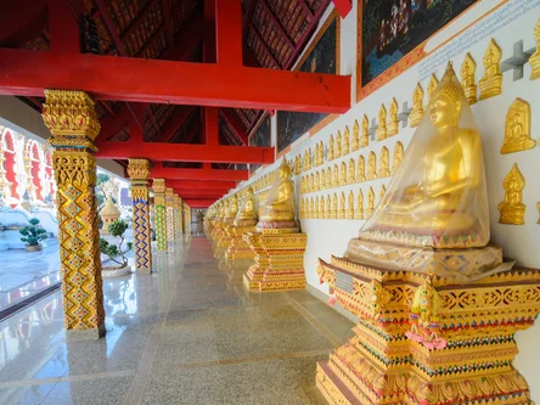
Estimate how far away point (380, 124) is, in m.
3.262
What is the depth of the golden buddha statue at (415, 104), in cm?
274.2
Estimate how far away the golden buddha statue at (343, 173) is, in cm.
418.4
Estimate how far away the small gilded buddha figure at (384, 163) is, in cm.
324.4
